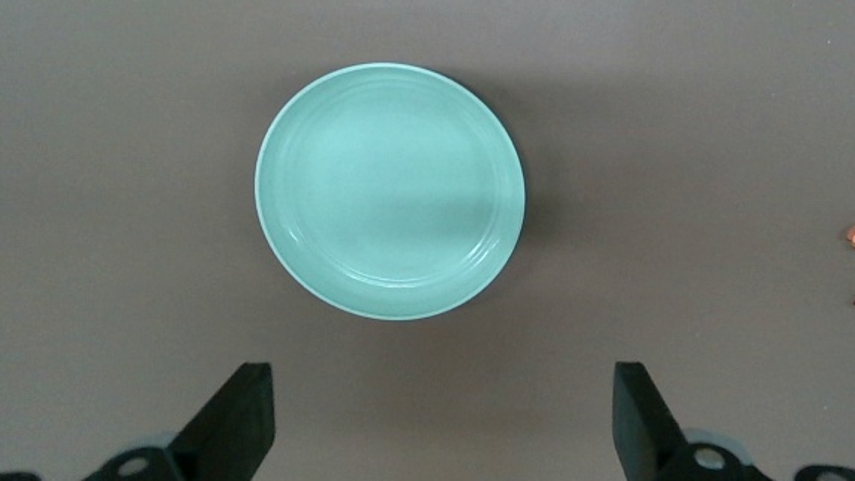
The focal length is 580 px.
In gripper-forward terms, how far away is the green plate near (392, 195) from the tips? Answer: Approx. 280 millimeters.
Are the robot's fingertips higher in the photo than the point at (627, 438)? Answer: Yes.
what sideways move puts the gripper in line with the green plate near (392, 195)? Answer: 58 millimeters to the left.
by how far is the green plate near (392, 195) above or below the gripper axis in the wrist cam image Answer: 8 millimeters up.
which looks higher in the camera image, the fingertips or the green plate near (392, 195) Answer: The green plate near (392, 195).
